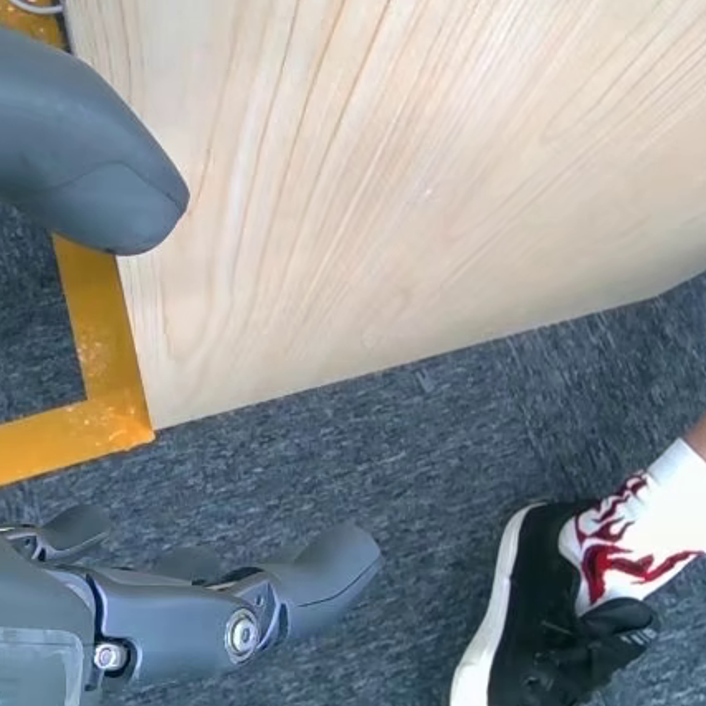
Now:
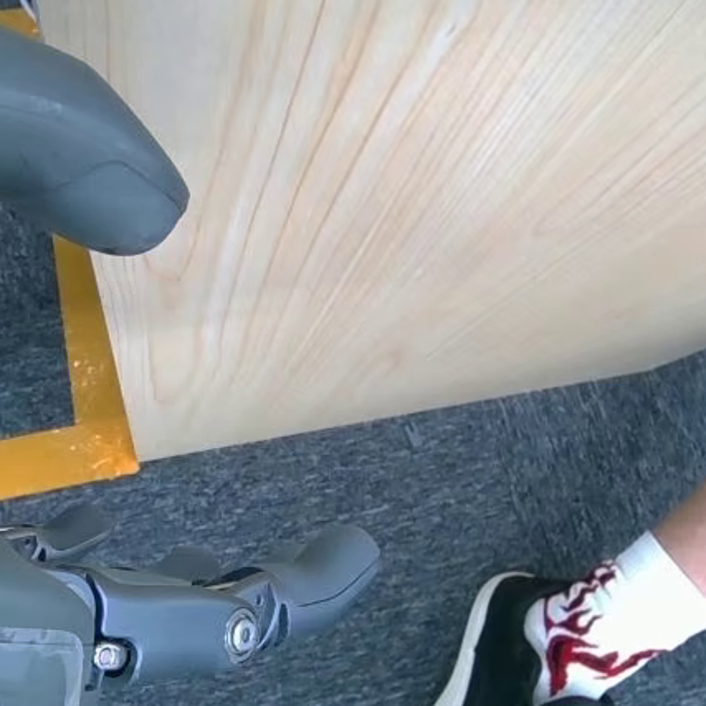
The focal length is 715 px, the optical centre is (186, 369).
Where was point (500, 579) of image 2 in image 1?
[525, 511]
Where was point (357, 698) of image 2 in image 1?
[391, 644]
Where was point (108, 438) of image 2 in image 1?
[121, 410]
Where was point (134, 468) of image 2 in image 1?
[150, 437]
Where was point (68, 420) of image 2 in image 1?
[80, 395]
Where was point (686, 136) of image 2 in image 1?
[695, 14]
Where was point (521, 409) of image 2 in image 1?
[530, 346]
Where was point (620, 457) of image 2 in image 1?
[632, 385]
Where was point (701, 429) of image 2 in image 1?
out of view
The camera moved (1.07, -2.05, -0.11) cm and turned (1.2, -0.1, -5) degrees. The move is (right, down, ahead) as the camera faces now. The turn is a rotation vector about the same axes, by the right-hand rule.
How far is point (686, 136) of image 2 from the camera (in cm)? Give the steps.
In image 1: (695, 14)
Lens distortion: too large to triangulate
Estimated depth ≈ 24.8 cm
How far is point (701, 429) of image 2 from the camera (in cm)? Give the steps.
In image 1: out of view, so can't triangulate
Estimated depth ≈ 78.3 cm
